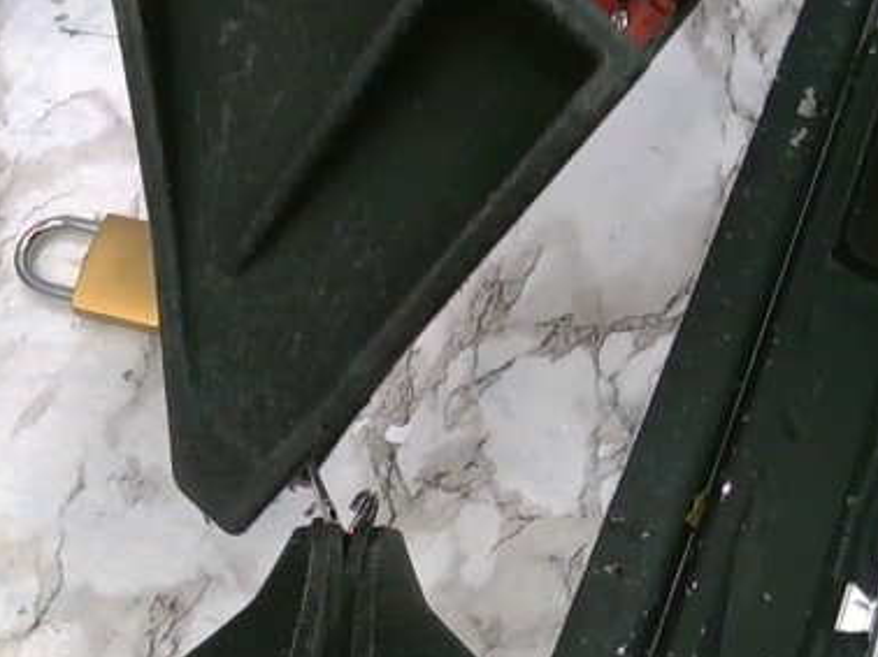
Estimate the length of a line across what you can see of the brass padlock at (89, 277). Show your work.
Actual size: about 3.4 cm
Opposite edges: (81, 315), (103, 220)
Size in the image = sqrt((103 - 81)^2 + (315 - 220)^2) = 98 px
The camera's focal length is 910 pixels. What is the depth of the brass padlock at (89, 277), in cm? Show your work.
Depth = focal length * actual size / size in the image = 910 * 3.4 / 98 = 31.6 cm
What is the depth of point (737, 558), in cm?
29.4
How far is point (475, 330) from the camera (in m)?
0.311
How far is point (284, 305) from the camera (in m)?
0.117
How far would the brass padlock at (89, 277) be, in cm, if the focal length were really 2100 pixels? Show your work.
Depth = focal length * actual size / size in the image = 2100 * 3.4 / 98 = 72.9 cm
